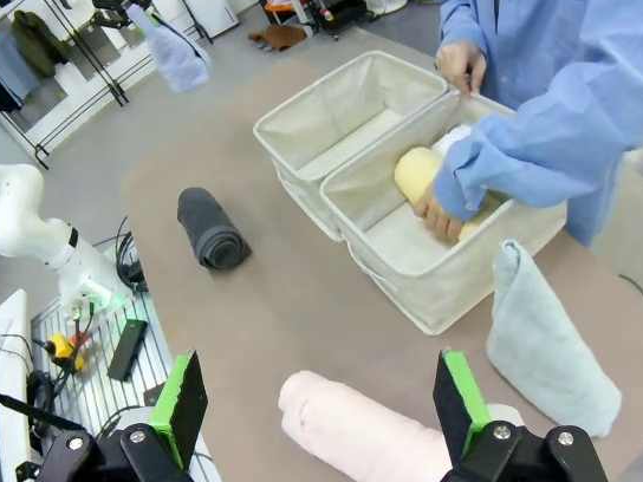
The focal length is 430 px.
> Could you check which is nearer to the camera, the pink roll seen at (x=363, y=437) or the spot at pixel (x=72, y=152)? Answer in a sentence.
Measured from the camera, the closer of the pink roll seen at (x=363, y=437) and the spot at pixel (x=72, y=152) is the pink roll seen at (x=363, y=437).
